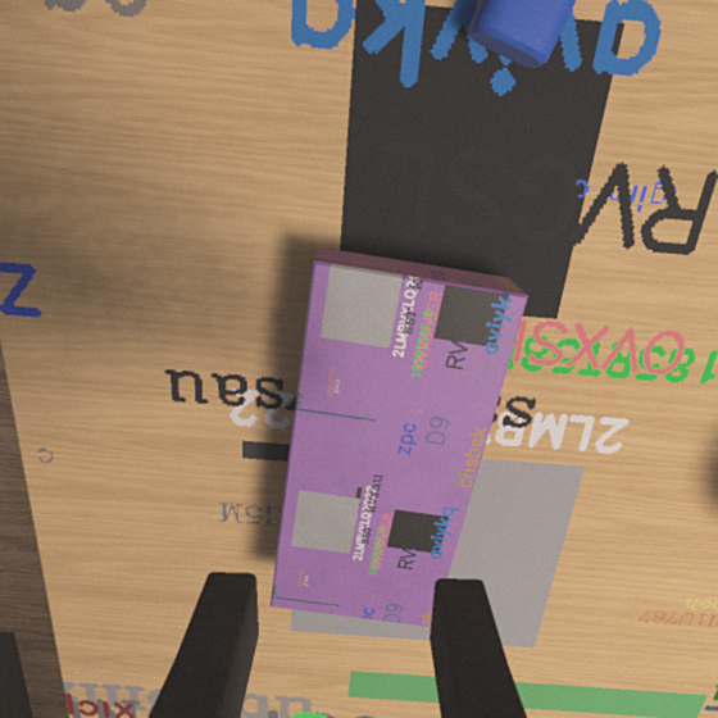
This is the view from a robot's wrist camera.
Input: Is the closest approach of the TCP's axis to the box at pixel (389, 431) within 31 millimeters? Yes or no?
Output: yes
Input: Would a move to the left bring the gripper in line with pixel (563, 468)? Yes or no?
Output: no
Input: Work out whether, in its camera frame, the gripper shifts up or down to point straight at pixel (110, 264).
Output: up
